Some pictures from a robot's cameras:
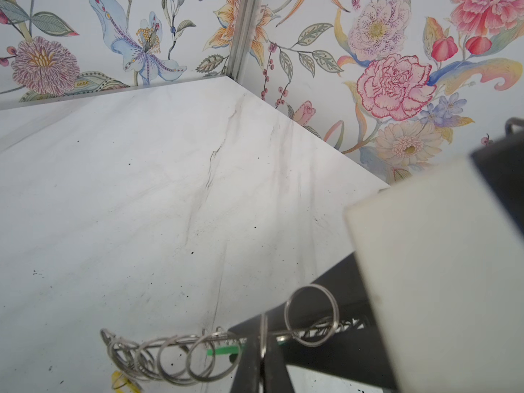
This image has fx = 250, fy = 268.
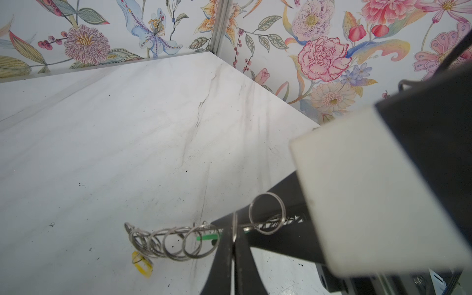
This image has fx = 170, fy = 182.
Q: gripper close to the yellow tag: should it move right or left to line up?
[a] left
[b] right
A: [a] left
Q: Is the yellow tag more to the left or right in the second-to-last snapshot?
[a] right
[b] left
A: [b] left
